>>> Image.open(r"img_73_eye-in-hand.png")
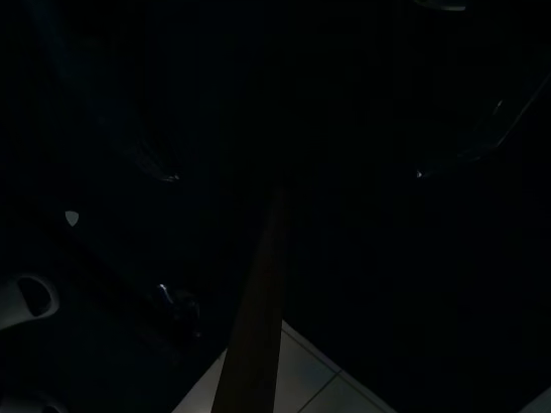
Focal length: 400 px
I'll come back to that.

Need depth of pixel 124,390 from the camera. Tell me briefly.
About 87.2 centimetres from the camera.

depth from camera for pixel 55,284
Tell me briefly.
I'd say 83.5 centimetres.

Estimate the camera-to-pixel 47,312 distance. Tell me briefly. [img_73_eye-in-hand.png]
Close to 82.4 centimetres.

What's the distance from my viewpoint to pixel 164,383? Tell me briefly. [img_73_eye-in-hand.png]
Roughly 85.9 centimetres.

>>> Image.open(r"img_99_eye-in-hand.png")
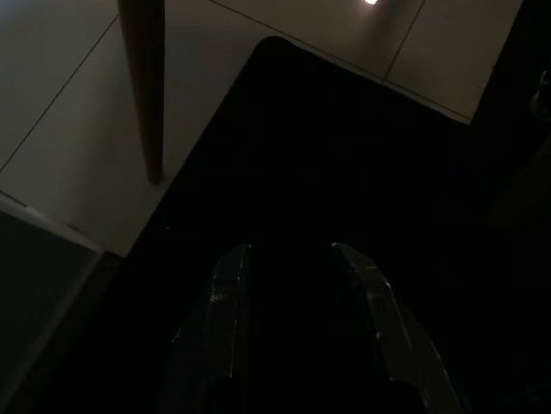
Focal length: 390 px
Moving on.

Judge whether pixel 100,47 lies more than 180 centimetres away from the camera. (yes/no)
No.

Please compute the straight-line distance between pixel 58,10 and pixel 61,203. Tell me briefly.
My estimate is 42.8 centimetres.

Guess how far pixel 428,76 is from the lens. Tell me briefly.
I'd estimate 83.5 centimetres.

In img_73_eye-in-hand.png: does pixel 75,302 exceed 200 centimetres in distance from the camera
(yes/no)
No.

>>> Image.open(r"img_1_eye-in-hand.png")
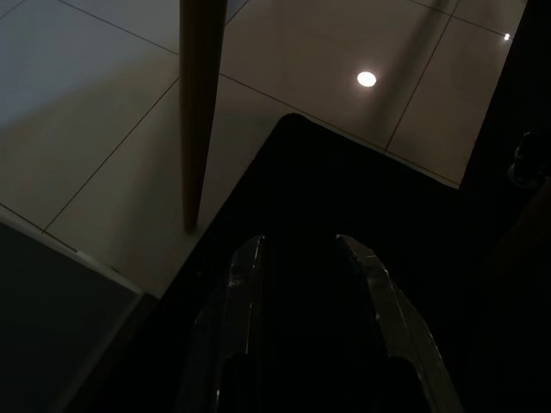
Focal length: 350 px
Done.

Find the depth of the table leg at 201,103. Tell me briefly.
The camera is 42.5 centimetres from the table leg at 201,103.

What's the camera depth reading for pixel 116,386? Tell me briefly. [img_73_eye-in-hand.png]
Looks like 86.9 centimetres.

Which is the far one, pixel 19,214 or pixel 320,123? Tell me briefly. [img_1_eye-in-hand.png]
Pixel 320,123 is further.

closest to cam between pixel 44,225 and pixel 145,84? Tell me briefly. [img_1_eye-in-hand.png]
Pixel 44,225 is nearer.

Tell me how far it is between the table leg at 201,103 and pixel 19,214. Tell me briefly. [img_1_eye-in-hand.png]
roughly 56.8 centimetres

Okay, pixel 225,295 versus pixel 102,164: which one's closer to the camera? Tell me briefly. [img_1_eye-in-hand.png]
The nearer one is pixel 225,295.

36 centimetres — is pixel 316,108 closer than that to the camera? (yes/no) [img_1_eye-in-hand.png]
No.

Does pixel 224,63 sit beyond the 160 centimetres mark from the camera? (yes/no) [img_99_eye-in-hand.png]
No.

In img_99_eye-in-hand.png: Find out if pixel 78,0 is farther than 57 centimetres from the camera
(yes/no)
Yes.

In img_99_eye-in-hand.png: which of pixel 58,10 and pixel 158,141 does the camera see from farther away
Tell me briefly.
That would be pixel 58,10.

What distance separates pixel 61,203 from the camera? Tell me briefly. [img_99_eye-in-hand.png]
That's 70.0 centimetres.

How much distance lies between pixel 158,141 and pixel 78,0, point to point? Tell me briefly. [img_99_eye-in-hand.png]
Close to 46.3 centimetres.

